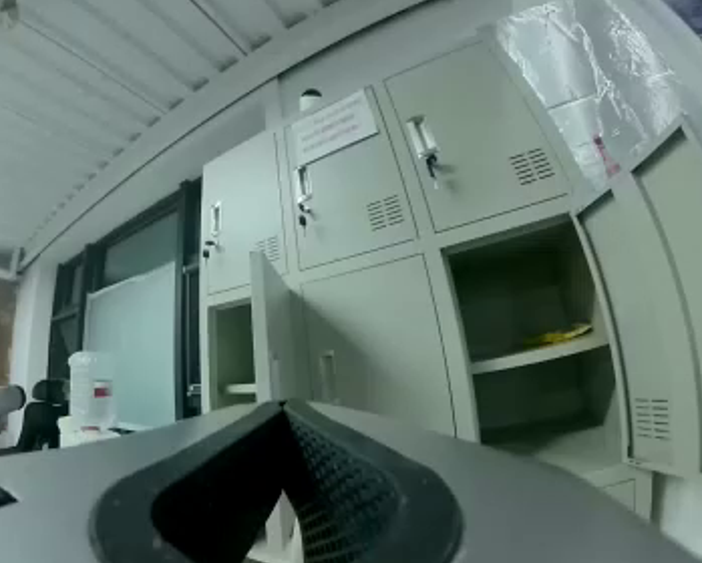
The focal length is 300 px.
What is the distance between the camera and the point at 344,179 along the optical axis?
65.9 centimetres

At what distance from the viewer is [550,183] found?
503 mm

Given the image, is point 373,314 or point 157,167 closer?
point 373,314

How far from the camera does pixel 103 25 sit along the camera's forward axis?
918 millimetres

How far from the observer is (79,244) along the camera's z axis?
253.6 cm

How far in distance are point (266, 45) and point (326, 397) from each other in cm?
181.0

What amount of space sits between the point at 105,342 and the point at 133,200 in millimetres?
1361

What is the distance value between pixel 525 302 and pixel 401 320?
1.512 ft

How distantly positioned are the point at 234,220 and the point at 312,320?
36.7 centimetres

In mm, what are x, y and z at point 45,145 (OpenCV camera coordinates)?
(-2309, -1025, 1460)

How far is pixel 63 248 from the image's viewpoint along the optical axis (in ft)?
8.367

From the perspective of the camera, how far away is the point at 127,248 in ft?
7.903

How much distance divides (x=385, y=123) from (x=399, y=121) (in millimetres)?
33

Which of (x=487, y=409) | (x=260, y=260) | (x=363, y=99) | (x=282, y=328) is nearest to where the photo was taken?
(x=260, y=260)

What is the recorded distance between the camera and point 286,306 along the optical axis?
1.959 feet

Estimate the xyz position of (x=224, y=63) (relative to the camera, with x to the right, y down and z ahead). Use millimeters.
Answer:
(-705, -1306, 1436)

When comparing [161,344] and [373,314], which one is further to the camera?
[161,344]

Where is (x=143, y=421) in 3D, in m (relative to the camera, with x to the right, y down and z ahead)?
(-1.490, 1.103, 1.863)

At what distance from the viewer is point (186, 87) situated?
1.509 metres

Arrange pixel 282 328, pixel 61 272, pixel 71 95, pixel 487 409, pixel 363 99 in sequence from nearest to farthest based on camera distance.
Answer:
pixel 282 328 < pixel 363 99 < pixel 487 409 < pixel 71 95 < pixel 61 272

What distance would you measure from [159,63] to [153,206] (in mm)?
1268

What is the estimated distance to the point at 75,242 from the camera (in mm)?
2477
